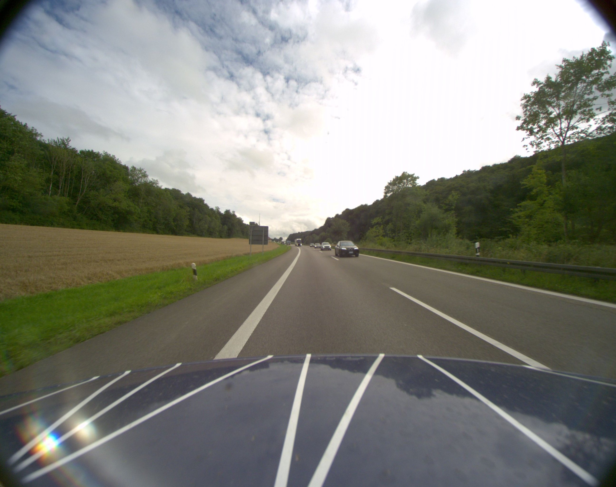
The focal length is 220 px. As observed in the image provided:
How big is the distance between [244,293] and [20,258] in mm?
14732

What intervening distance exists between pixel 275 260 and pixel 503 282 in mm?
17619

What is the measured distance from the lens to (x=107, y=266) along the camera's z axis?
43.3 ft

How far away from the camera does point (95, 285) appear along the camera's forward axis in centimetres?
967

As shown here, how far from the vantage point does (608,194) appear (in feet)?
52.9

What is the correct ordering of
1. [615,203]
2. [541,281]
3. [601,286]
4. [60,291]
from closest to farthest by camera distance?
[601,286] < [541,281] < [60,291] < [615,203]

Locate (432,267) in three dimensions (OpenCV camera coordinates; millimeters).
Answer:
(7001, 1215, 12270)

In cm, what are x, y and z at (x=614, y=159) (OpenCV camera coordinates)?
(2177, -616, 1541)

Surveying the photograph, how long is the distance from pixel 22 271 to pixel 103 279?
3.21 metres

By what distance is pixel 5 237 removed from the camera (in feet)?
68.4

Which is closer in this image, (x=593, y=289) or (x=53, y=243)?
(x=593, y=289)

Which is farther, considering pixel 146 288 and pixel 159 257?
pixel 159 257

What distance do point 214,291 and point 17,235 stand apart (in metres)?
32.5

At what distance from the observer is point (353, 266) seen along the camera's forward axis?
14.3m

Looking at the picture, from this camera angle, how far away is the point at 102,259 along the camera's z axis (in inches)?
598

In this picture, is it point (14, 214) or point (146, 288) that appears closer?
point (146, 288)

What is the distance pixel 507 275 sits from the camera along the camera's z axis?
323 inches

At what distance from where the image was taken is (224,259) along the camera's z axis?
2571 cm

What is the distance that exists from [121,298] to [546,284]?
13522 millimetres

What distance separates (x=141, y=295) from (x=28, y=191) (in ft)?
217

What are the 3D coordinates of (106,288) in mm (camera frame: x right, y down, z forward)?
(-8709, 1811, 9309)

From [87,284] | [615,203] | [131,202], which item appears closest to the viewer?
[87,284]

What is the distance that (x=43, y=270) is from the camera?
33.8 feet
